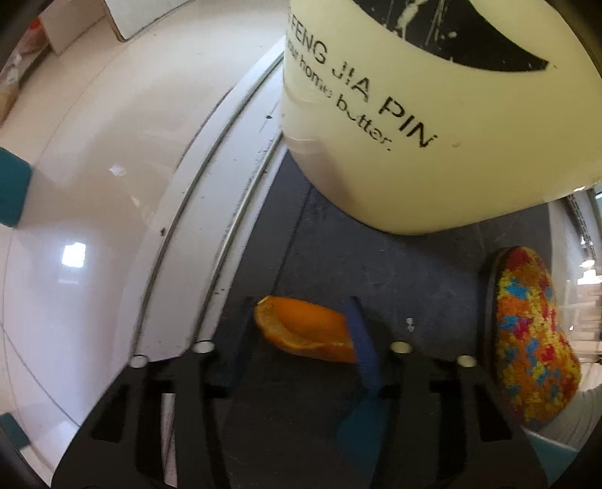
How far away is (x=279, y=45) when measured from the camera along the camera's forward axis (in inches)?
7.44

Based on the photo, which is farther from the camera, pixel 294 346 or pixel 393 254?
pixel 393 254

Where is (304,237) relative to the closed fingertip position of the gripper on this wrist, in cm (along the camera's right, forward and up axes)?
(0.3, 1.1, 3.9)

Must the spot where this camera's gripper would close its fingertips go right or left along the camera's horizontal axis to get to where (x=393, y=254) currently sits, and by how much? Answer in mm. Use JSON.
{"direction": "right", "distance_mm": 62}

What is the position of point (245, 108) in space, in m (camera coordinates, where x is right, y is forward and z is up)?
(-0.044, 0.161, 0.111)

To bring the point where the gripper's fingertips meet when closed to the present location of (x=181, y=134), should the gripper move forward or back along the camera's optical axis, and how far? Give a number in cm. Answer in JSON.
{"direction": "forward", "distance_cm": 2.3}

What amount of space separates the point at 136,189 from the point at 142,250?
50 mm

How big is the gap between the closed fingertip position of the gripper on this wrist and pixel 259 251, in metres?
0.039

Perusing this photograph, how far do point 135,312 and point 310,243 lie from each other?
0.128 metres

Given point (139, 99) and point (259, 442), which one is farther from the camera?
point (139, 99)

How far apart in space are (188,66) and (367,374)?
0.291m

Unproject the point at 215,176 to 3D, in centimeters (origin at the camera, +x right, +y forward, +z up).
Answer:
(-5.8, 14.7, 4.7)

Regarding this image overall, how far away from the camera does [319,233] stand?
0.143 meters

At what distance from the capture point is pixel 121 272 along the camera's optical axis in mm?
129

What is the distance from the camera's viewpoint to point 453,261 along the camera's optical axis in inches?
5.92

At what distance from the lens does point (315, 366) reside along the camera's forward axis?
12.2 cm

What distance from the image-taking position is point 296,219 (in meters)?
0.143

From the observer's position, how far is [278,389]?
0.117 meters

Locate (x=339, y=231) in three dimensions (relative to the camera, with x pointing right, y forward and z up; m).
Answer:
(0.025, 0.144, 0.008)

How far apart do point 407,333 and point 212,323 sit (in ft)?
0.408

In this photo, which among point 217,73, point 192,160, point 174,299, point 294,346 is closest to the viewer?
point 294,346

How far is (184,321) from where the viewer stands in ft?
0.411

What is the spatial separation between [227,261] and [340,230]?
7.2cm

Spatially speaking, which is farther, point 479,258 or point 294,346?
point 479,258

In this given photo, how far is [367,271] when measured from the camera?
0.141m

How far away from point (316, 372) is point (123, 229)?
0.165 meters

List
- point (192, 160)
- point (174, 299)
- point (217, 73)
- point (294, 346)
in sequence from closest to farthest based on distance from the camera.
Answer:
1. point (294, 346)
2. point (174, 299)
3. point (192, 160)
4. point (217, 73)
